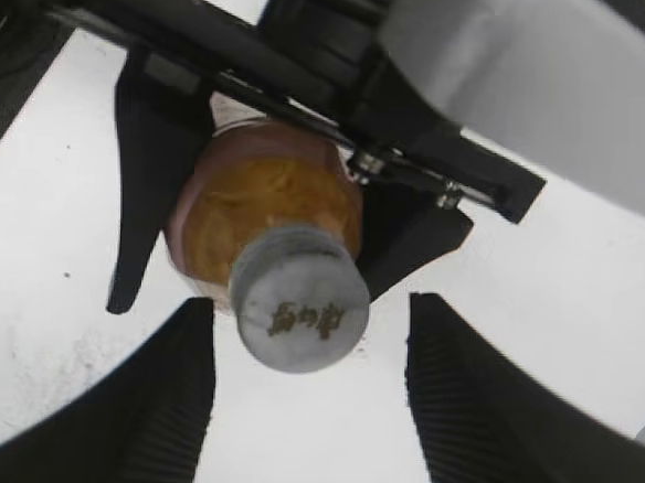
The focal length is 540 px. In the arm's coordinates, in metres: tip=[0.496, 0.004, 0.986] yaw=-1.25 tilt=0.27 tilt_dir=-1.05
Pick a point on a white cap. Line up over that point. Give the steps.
White cap: at (299, 294)
Spot straight below the gripper: (315, 338)
Gap right in the image ≈ -0.004 m
Gap up in the image ≈ 0.013 m
Image right, in the arm's axes = (cos(yaw), sin(yaw)) = (cos(-1.25), sin(-1.25)) = (0.315, -0.949)
Image up, in the arm's axes = (-sin(yaw), cos(yaw)) = (0.949, 0.315)
Move = gap right × image right + gap up × image up = -0.004 × (0.315, -0.949) + 0.013 × (0.949, 0.315) = (0.011, 0.008) m
Target = tip + move = (0.496, 0.004) + (0.011, 0.008) = (0.507, 0.012) m
Length of the move = √(0.011² + 0.008²) = 0.014 m
Already lined up (within 0.02 m)? 0.014 < 0.02, so yes
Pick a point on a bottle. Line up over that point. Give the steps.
Bottle: at (272, 272)
Spot straight below the gripper: (315, 338)
Gap right in the image ≈ -0.010 m
Gap up in the image ≈ 0.019 m
Image right, in the arm's axes = (cos(yaw), sin(yaw)) = (cos(-1.25), sin(-1.25)) = (0.315, -0.949)
Image up, in the arm's axes = (-sin(yaw), cos(yaw)) = (0.949, 0.315)
Move = gap right × image right + gap up × image up = -0.010 × (0.315, -0.949) + 0.019 × (0.949, 0.315) = (0.015, 0.015) m
Target = tip + move = (0.496, 0.004) + (0.015, 0.015) = (0.511, 0.019) m
Length of the move = √(0.015² + 0.015²) = 0.021 m
Already lined up (within 0.02 m)? 0.021 ≥ 0.02, so no
